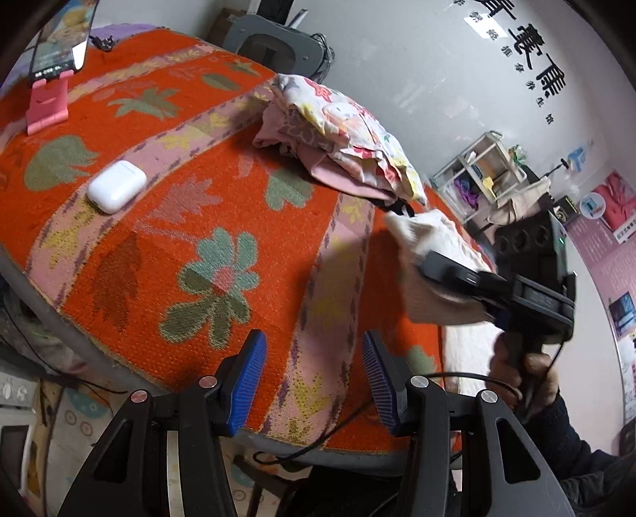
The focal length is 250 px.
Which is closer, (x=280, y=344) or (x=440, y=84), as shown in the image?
(x=280, y=344)

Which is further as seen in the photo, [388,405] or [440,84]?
[440,84]

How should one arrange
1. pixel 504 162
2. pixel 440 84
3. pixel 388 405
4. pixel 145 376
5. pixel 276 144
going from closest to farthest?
pixel 388 405 < pixel 145 376 < pixel 276 144 < pixel 440 84 < pixel 504 162

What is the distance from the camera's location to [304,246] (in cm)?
25.5

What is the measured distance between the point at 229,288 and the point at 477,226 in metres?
1.616

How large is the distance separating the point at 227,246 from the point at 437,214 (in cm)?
52.9

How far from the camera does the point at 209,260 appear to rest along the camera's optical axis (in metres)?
0.182

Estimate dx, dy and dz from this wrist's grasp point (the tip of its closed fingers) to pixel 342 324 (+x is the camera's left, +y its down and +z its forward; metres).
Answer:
(-0.025, 0.019, 0.104)

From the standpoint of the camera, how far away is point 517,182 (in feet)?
3.363

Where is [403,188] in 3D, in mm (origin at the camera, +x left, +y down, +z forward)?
(-146, -136, 377)

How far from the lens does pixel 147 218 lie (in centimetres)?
16.2

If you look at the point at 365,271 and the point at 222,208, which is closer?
the point at 222,208

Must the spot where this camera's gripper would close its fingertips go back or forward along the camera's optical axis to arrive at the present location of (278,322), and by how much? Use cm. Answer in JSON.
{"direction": "forward", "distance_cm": 6.4}

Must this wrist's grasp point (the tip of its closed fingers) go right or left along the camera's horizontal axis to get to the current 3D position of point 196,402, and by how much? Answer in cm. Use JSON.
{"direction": "left", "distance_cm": 3.9}

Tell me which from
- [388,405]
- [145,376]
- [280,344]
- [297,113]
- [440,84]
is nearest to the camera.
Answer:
[388,405]

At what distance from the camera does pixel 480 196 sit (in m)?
1.190

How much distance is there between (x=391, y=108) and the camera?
1076 millimetres

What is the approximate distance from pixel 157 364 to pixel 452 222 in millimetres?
702

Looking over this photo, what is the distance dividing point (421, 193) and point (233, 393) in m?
0.417

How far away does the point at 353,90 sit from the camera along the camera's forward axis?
1.034 m

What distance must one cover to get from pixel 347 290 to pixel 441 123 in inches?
53.22

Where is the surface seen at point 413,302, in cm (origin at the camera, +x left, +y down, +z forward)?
(-7.7, 2.6, 18.2)

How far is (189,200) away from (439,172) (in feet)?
4.921

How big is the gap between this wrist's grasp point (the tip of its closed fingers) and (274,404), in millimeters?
81

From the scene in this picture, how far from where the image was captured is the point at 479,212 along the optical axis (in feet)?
4.092

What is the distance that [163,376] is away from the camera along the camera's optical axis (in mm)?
124

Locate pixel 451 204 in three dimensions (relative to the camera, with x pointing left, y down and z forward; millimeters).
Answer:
(-812, -390, 1270)
